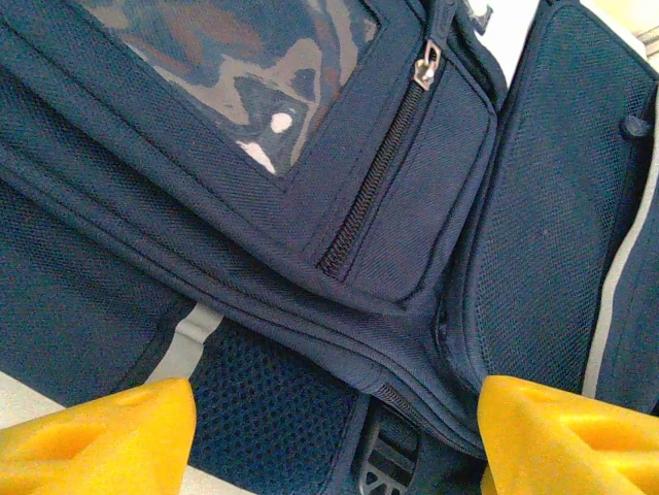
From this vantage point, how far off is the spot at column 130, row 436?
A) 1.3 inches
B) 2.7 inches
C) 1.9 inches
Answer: B)
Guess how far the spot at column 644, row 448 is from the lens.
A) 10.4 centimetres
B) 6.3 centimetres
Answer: B)
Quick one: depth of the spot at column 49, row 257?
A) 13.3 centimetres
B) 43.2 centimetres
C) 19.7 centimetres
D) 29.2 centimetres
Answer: A)
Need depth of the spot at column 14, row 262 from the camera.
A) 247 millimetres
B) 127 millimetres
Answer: B)
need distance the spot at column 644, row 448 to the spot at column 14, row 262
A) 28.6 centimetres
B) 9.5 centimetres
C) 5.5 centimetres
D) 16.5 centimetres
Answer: D)
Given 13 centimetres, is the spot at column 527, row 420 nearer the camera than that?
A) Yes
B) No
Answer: A)
